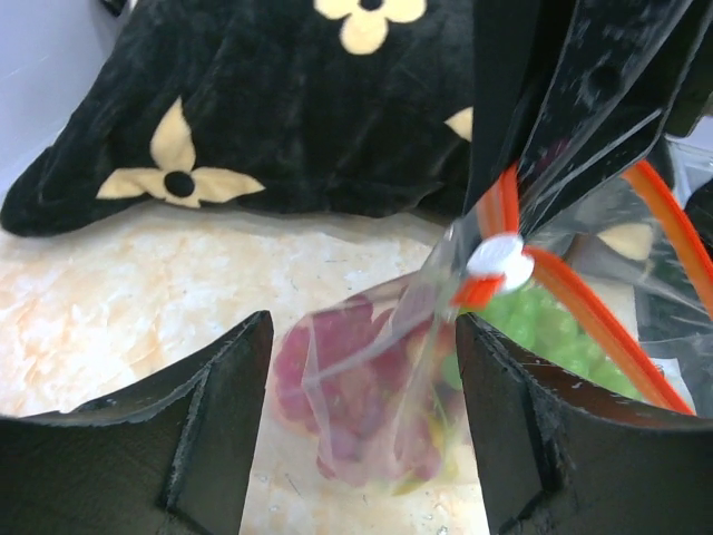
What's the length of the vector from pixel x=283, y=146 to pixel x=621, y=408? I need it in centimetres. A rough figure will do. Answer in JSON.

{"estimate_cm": 40}

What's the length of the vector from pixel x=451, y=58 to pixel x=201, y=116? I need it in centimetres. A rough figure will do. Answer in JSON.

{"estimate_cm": 24}

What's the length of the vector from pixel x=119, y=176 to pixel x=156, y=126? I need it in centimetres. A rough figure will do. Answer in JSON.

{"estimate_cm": 7}

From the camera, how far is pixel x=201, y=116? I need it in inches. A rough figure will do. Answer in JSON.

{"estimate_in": 16}

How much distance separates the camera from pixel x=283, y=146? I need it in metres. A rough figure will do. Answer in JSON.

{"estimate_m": 0.43}

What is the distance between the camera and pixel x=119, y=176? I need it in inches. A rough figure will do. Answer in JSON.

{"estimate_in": 17}

